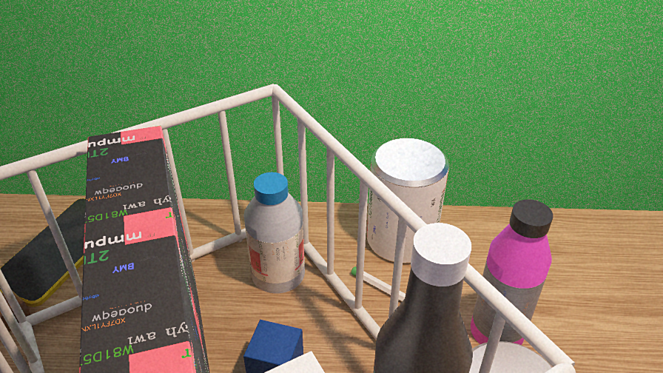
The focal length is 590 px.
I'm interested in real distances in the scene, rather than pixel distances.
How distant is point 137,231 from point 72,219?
315 millimetres

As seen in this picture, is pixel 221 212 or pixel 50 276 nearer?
pixel 50 276

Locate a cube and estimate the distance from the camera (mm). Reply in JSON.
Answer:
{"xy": [272, 346], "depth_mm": 485}

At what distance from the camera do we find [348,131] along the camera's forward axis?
1021 mm

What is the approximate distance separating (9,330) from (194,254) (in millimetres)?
178

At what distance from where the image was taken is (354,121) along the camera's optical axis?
1007 millimetres

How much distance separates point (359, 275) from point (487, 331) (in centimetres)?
12.2

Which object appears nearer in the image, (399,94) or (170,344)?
(170,344)

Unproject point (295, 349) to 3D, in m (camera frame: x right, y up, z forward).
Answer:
(-0.030, -0.135, 0.488)

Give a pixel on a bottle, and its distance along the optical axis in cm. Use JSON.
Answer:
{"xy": [516, 267], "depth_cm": 45.9}

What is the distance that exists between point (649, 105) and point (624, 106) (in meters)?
0.04

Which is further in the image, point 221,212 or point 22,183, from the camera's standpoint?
point 22,183

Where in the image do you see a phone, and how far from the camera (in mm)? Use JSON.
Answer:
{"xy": [45, 259], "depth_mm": 600}

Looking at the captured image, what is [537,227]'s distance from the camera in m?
0.44

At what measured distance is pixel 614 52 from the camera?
90.8 cm

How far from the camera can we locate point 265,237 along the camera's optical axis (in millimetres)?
528

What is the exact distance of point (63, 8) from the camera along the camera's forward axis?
0.90 metres

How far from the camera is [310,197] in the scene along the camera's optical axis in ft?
3.69

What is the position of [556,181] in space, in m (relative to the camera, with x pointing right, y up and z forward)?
(0.409, 0.009, 1.075)

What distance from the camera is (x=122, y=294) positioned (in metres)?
0.34
